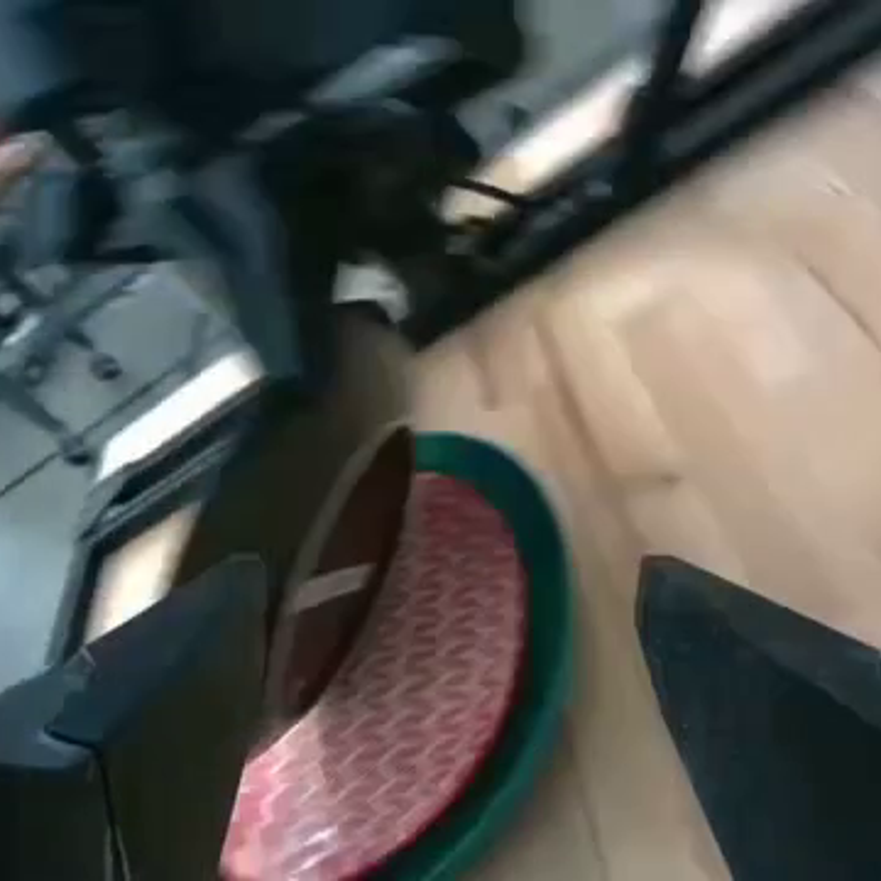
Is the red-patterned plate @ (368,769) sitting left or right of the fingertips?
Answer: left
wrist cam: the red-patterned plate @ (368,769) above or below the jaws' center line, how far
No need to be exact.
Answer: down: 0.19m
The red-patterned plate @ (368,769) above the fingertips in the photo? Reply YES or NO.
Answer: NO
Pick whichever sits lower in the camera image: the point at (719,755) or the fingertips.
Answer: the point at (719,755)
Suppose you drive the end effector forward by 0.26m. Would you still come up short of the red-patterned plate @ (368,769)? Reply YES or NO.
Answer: NO
